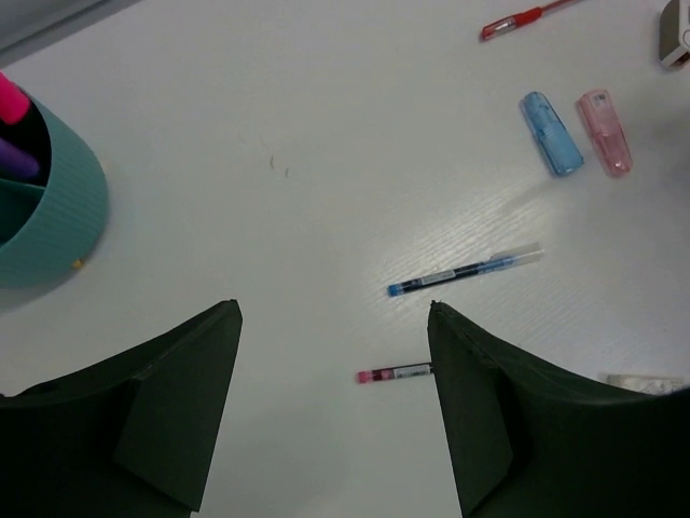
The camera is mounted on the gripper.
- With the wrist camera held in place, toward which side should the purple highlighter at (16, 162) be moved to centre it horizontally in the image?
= right
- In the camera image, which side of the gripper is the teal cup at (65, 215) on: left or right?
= left
